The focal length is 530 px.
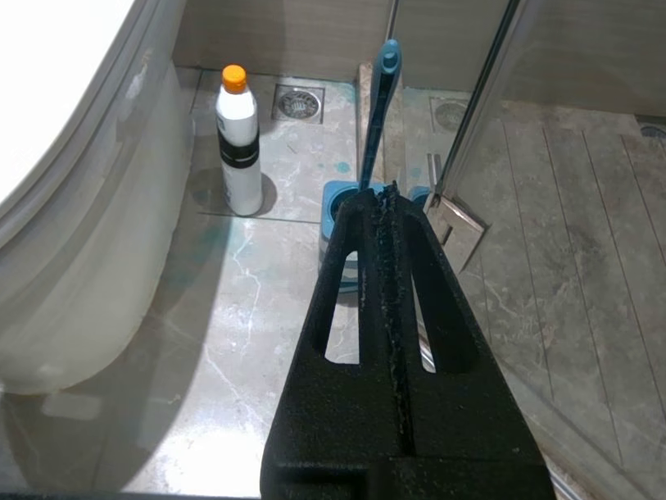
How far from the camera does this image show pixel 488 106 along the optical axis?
419mm

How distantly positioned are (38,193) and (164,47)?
26.5cm

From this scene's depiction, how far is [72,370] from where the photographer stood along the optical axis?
700mm

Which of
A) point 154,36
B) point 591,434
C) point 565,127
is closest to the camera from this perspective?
point 565,127

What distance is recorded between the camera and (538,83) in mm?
379

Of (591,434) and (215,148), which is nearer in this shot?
(591,434)

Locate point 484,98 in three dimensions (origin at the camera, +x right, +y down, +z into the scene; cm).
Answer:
(12.0, -12.0, 41.6)

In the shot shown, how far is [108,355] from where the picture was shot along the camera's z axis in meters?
0.740

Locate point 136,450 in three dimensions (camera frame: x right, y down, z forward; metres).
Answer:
(-0.261, 0.265, 0.700)

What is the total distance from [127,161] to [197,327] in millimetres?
337

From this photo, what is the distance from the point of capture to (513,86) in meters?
0.393

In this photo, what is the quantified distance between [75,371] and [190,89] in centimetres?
59.5

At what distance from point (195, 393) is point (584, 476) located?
20.69 inches

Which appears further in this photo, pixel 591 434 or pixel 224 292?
pixel 224 292

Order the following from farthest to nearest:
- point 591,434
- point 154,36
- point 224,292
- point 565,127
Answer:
point 224,292 > point 591,434 > point 154,36 > point 565,127

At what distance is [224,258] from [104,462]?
33.6cm

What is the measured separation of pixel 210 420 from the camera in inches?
28.60

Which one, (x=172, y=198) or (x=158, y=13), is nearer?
(x=158, y=13)

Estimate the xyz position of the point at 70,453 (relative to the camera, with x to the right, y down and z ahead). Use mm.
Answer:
(-345, 267, 692)

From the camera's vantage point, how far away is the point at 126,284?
2.481ft

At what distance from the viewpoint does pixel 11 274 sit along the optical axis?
390 mm

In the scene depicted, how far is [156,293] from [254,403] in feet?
0.756

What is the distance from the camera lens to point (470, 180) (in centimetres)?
48.5
